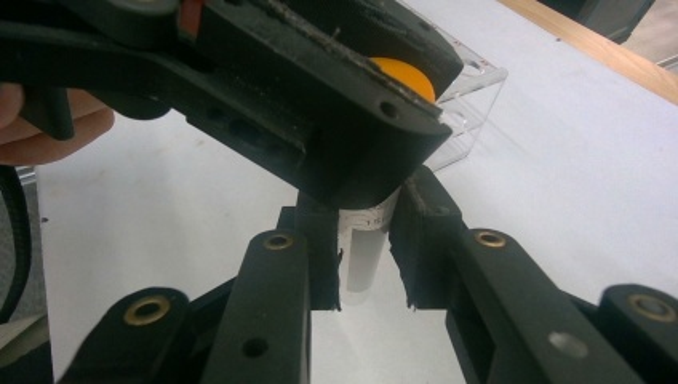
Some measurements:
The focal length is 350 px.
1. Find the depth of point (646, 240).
Maybe 225 mm.
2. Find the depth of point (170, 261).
Maybe 199 mm.
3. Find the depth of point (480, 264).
Maybe 65 mm.
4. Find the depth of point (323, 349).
Maybe 175 mm.
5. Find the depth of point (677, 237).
Maybe 228 mm.
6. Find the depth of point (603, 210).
Maybe 239 mm.
